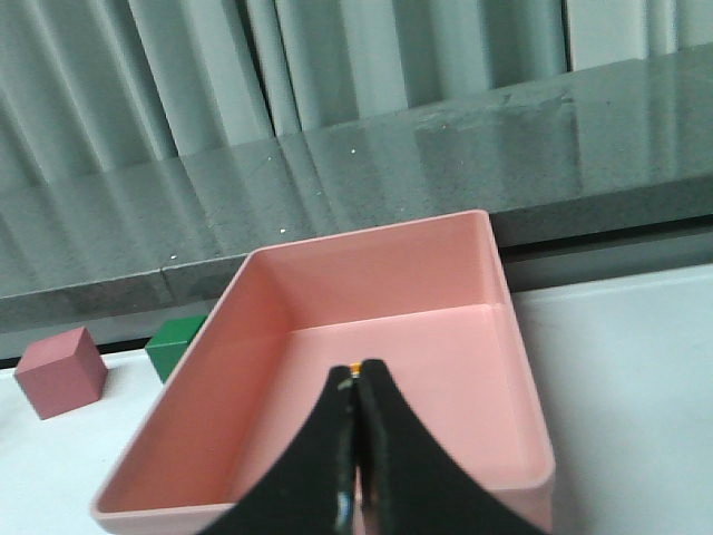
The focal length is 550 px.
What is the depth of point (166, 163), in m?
1.149
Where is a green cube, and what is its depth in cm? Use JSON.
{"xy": [169, 342], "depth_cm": 54.5}
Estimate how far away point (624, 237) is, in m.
0.532
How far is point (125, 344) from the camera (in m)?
0.650
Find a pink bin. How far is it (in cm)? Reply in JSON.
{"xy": [412, 294], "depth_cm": 55.8}
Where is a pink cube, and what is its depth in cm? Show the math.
Location: (60, 372)
Opposite edges: (48, 338), (73, 408)
Span in pixels = √((73 - 48)² + (408 - 338)²) = 74 px
Actual span ≈ 7.9 cm
Depth = focal length × actual span / span in pixels = 550 × 7.9 / 74 = 58.7 cm
